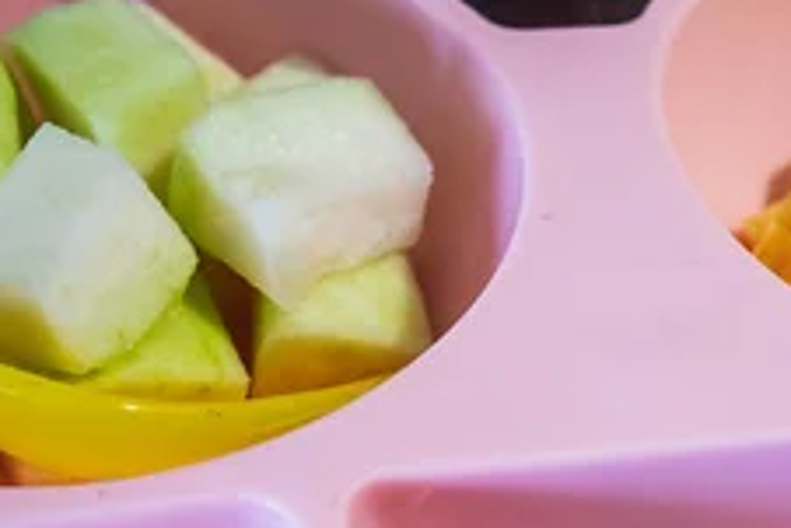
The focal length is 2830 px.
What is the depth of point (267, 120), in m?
0.32
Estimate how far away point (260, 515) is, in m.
0.30
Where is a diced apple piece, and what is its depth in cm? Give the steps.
Location: (299, 183)
Endpoints: (169, 201), (428, 169)
Span in pixels = √((428 − 169)² + (201 − 169)²) = 261 px
True span ≈ 2.9 cm
Depth = focal length × true span / span in pixels = 2830 × 2.9 / 261 = 31.4 cm
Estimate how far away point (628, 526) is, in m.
0.32
